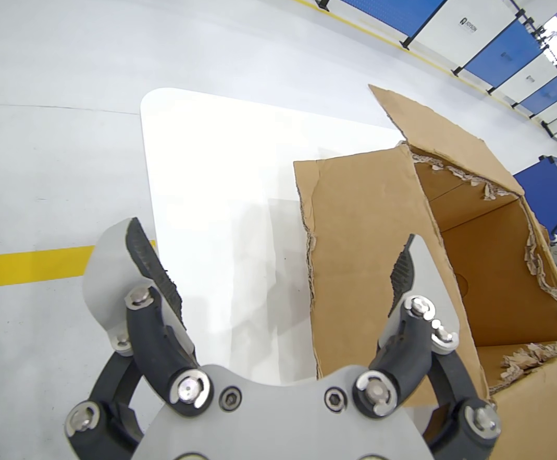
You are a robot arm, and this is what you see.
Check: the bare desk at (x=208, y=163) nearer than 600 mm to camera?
yes
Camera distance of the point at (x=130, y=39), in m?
roughly 1.23 m
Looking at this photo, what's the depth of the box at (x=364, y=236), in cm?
roughly 23 cm
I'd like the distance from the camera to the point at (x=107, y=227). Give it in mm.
roughly 860 mm
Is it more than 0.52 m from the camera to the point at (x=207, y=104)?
no
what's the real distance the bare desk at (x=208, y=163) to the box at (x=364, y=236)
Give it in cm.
roughly 22 cm
